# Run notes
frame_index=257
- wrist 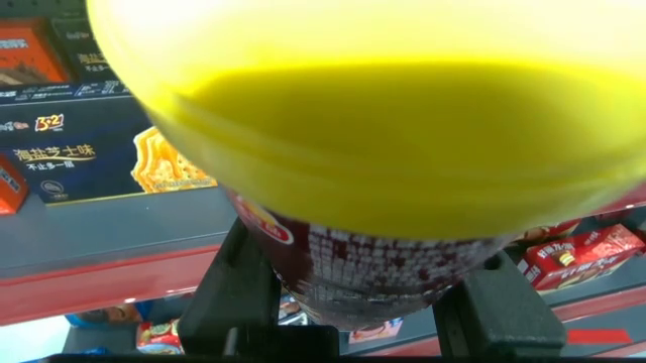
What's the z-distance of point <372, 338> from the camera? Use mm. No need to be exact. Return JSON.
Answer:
{"estimate_mm": 616}
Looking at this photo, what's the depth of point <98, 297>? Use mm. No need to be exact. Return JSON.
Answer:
{"estimate_mm": 272}
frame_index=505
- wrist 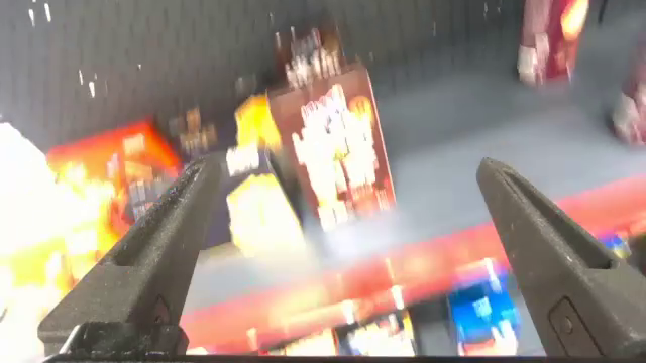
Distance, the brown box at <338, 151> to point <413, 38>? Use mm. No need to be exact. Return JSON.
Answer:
{"estimate_mm": 282}
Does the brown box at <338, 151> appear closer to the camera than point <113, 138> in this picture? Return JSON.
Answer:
{"estimate": true}
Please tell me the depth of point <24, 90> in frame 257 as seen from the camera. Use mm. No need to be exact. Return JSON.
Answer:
{"estimate_mm": 251}
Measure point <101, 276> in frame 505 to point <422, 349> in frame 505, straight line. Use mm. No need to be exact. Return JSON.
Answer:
{"estimate_mm": 658}
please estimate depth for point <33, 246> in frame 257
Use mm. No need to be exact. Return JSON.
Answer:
{"estimate_mm": 273}
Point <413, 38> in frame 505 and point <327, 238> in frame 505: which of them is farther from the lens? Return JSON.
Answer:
{"estimate": "point <413, 38> in frame 505"}
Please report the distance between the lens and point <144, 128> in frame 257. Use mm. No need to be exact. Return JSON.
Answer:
{"estimate_mm": 268}
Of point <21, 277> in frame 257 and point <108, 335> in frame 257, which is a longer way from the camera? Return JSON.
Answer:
{"estimate": "point <108, 335> in frame 257"}
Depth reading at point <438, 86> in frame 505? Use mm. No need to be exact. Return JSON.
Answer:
{"estimate_mm": 512}
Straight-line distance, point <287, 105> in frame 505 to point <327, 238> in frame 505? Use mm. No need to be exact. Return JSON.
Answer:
{"estimate_mm": 146}
